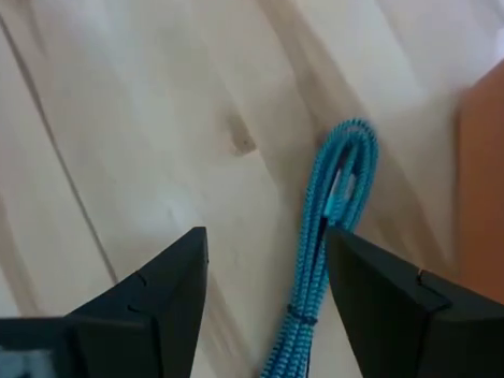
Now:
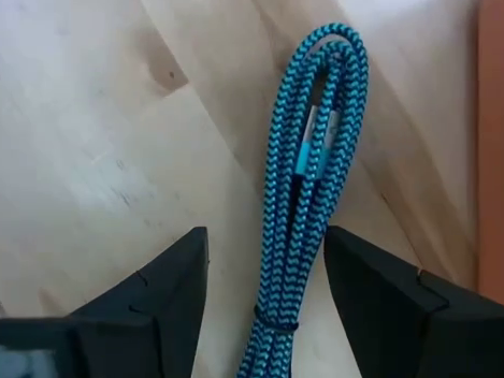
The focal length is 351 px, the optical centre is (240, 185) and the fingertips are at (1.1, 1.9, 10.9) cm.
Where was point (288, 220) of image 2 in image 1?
[316, 245]
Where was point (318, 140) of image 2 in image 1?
[341, 193]
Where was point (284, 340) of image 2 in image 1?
[306, 329]
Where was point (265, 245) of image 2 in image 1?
[298, 261]
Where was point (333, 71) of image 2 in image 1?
[353, 149]
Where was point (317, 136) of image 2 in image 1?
[340, 190]
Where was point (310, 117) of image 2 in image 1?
[336, 177]
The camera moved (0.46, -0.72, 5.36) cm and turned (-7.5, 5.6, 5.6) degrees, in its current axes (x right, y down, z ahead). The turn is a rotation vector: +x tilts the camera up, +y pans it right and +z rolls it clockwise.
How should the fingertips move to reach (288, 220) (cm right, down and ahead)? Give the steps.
In image 1: (316, 245)
Lens distortion: small
Corrected for the turn = (316, 245) rotated by (7.5, -5.6, -5.6) degrees = (283, 192)
Parallax in y = 192 − 220 = -28 px
Pixels from centre = 192 − 185 = 7 px
Depth = (focal length × move down − pixels from centre × move ahead) ÷ parallax = (351 × (-0.72) − 7 × 5.36) ÷ (-28) = (-252.72 − 37.52) ÷ (-28) = -290.24 ÷ (-28) = 10.4 cm
Right of the camera = (x − centre x) × depth ÷ focal length = (288 − 240) × 10.4 ÷ 351 = 1.4 cm
Down from the camera = (y − centre y) × depth ÷ focal length = (220 − 185) × 10.4 ÷ 351 = 1.0 cm
From the fingertips = (right, down, depth) − fingertips = (1.4, 1.0, 10.4) − (1.1, 1.9, 10.9) = (0.3, -0.9, -0.5) cm
Would the fingertips close on that exact spot? yes
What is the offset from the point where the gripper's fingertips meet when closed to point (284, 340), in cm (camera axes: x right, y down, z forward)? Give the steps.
In image 1: (306, 329)
Lens distortion: small
Corrected for the turn = (306, 329) rotated by (7.5, -5.6, -5.6) degrees = (280, 271)
Parallax in y = 271 − 340 = -69 px
Pixels from centre = 271 − 185 = 86 px
Depth = (focal length × move down − pixels from centre × move ahead) ÷ parallax = (351 × (-0.72) − 86 × 5.36) ÷ (-69) = (-252.72 − 460.96) ÷ (-69) = -713.68 ÷ (-69) = 10.3 cm
Right of the camera = (x − centre x) × depth ÷ focal length = (284 − 240) × 10.3 ÷ 351 = 1.3 cm
Down from the camera = (y − centre y) × depth ÷ focal length = (340 − 185) × 10.3 ÷ 351 = 4.5 cm
From the fingertips = (right, down, depth) − fingertips = (1.3, 4.5, 10.3) − (1.1, 1.9, 10.9) = (0.2, 2.6, -0.6) cm
Would the fingertips close on that exact spot? no
